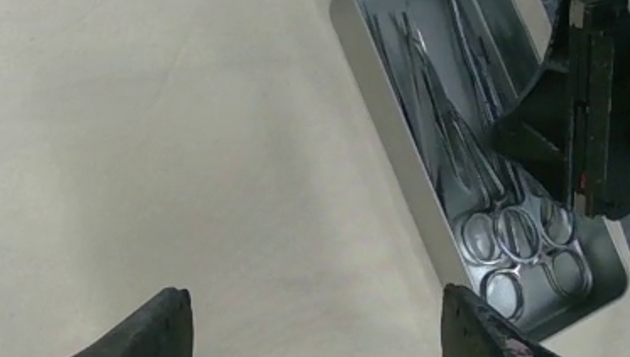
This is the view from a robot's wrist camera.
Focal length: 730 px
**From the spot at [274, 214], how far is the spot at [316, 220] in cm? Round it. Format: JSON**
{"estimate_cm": 2}

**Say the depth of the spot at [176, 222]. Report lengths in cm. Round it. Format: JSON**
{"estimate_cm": 33}

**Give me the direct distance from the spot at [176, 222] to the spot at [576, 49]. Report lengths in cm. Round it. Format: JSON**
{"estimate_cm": 18}

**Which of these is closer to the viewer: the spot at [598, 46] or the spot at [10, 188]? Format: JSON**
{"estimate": "spot at [598, 46]"}

